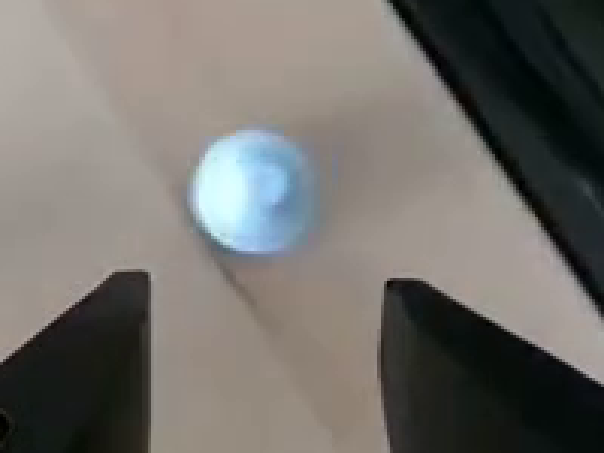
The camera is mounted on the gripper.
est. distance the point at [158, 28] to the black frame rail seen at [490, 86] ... 60 millimeters.
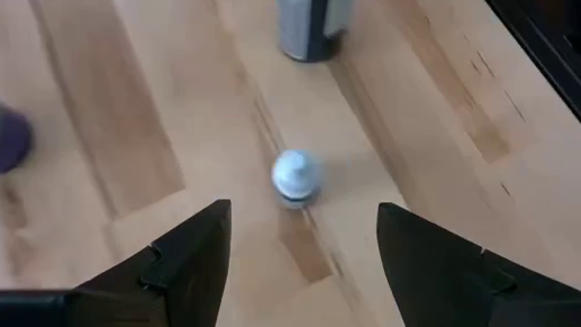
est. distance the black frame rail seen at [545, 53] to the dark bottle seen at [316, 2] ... 127 millimeters.
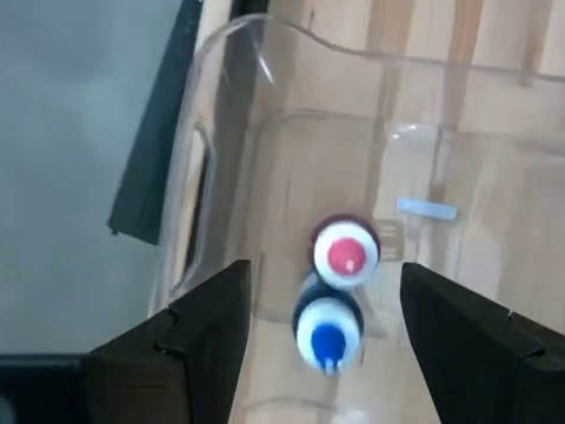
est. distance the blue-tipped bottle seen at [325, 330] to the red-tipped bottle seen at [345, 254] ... 32 millimeters.
